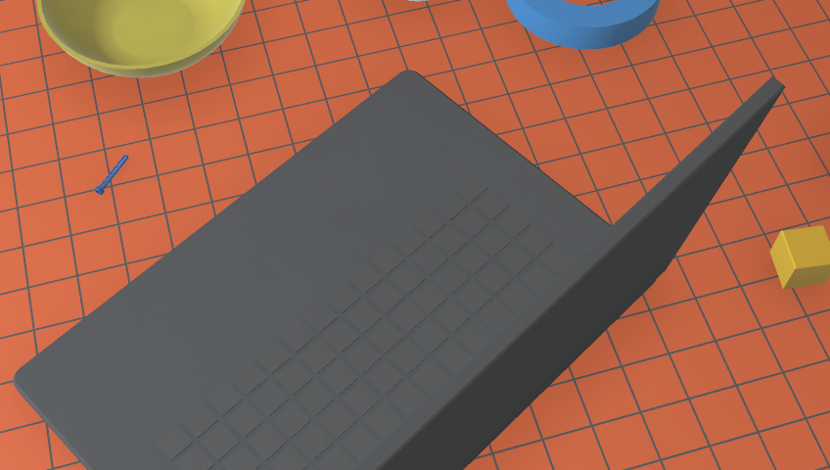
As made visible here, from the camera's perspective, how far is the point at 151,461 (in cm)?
65.8

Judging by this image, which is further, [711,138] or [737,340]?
[737,340]

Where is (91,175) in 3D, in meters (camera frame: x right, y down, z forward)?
(-0.216, -0.040, 0.773)

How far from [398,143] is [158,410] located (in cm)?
23.6

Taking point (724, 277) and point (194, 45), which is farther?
point (194, 45)

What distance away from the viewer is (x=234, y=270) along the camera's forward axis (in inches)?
28.44

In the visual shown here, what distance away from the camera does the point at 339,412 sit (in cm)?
67.3

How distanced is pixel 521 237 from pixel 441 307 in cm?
7.2

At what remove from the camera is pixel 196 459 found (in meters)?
0.658

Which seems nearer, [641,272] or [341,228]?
[641,272]

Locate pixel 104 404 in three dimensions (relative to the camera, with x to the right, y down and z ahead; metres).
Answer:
(-0.182, 0.099, 0.676)

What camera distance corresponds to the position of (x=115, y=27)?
2.735 feet

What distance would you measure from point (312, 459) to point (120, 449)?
11.0 centimetres

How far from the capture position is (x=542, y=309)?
1.579ft

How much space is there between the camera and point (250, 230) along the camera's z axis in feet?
2.419

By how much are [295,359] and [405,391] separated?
0.227 ft

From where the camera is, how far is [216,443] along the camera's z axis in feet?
2.176
